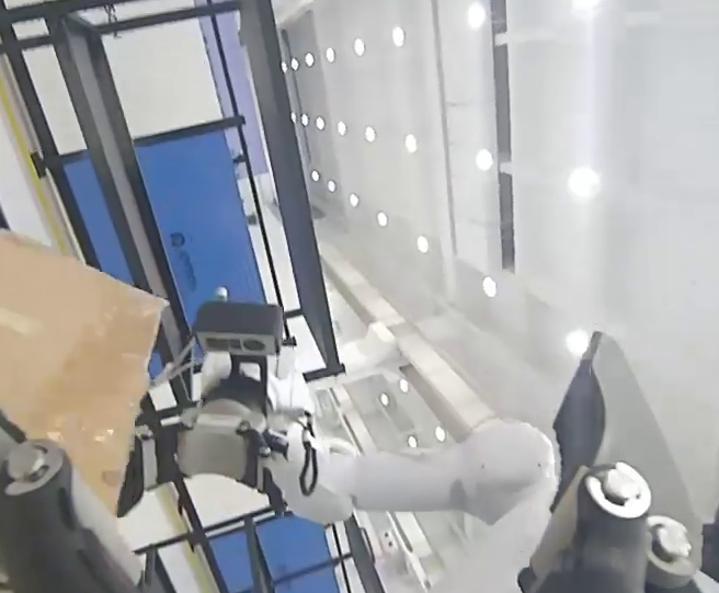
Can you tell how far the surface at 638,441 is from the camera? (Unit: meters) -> 0.094
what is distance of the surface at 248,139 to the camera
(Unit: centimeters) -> 301.7
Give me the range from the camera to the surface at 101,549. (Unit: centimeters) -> 6.9
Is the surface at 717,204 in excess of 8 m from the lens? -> no
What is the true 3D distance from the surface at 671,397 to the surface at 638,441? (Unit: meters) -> 5.368
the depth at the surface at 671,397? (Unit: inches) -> 183.3
